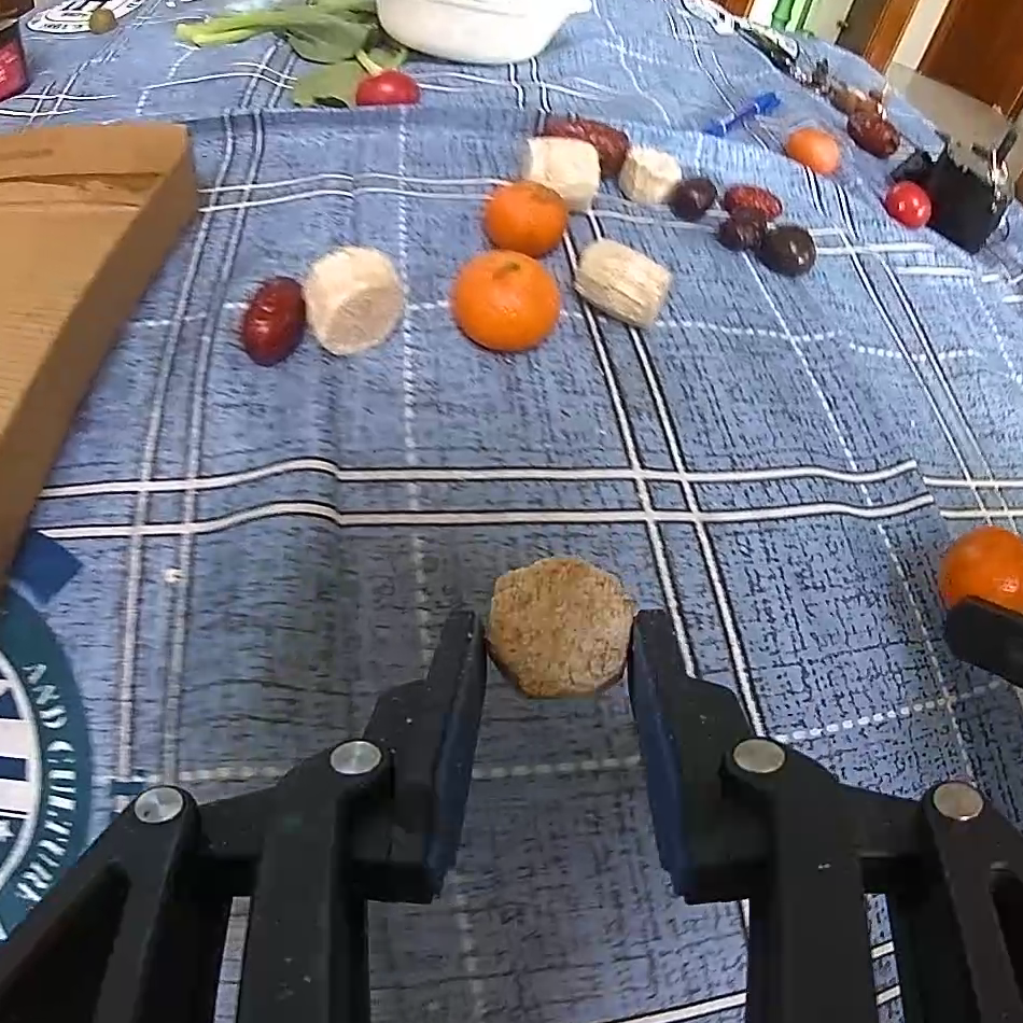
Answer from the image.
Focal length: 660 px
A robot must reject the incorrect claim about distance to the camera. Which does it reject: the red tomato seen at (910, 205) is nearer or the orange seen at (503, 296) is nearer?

the red tomato is nearer

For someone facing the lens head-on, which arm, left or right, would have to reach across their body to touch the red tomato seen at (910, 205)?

right

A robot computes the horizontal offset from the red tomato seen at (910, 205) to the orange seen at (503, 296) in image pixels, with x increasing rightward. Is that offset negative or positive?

negative

